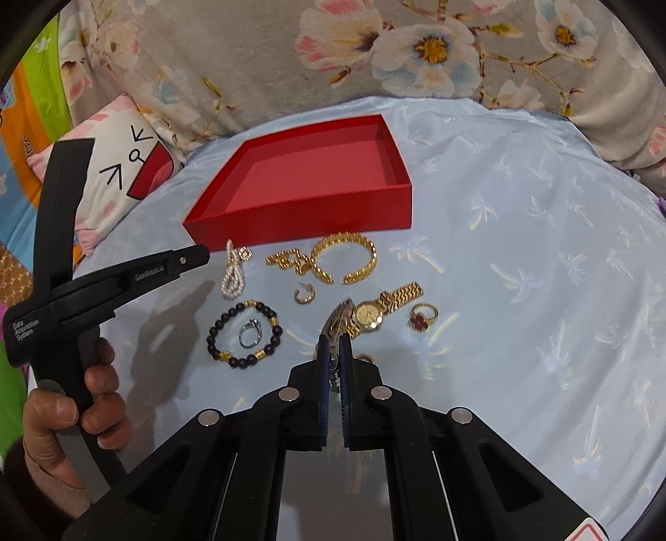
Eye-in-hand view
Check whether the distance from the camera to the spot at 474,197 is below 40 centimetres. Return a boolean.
True
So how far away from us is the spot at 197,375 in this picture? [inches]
7.1 inches.
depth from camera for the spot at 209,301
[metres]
0.229 metres.
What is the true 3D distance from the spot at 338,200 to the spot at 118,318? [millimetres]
304 millimetres.
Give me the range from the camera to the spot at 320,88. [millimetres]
436 millimetres.
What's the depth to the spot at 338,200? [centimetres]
22.0 centimetres.
